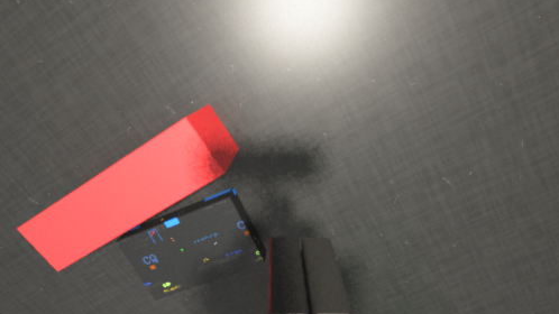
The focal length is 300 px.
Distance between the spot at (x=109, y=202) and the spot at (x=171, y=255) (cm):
9.4
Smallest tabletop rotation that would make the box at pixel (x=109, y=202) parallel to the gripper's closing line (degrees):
33
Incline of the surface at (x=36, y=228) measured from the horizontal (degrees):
0
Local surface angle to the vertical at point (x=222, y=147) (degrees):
0
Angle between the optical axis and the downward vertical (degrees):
18
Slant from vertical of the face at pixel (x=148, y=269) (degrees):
90
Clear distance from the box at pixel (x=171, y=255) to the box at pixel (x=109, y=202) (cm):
1.3
